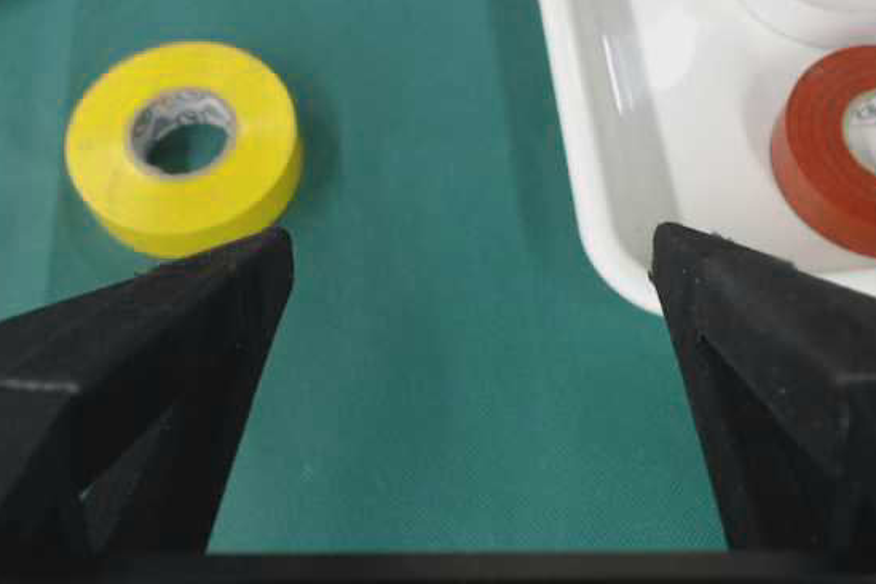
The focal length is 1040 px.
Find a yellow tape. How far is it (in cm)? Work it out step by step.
Position in the image: (189, 82)
Opposite edges: (74, 183), (294, 110)
Apparent size = sqrt((294 - 74)^2 + (183 - 110)^2) = 232 px
True size ≈ 7.1 cm
Depth = focal length * true size / apparent size = 1040 * 7.1 / 232 = 31.8 cm
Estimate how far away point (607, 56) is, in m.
0.372
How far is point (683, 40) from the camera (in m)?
0.378
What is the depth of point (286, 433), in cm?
30.7
